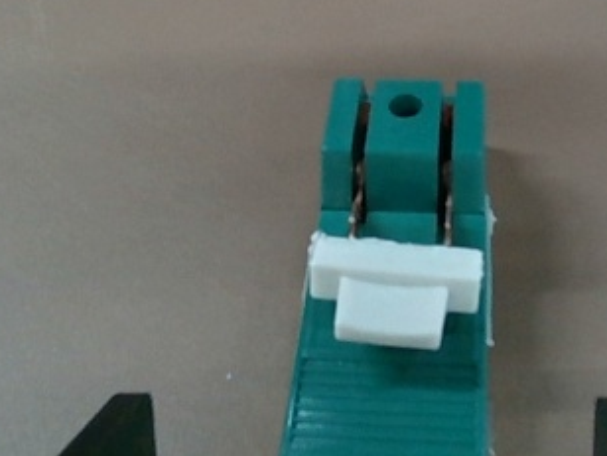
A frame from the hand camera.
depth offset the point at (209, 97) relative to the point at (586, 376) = 8.2 cm
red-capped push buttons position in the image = red-capped push buttons not found
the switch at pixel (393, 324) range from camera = 15.9 cm
